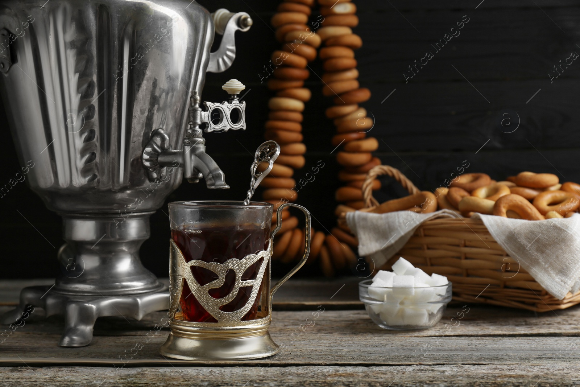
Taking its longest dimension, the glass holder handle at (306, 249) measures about 75 millimeters.
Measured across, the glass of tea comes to 82 millimeters.
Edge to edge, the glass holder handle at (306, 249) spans 27 millimeters.
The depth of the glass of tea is 553 millimeters.
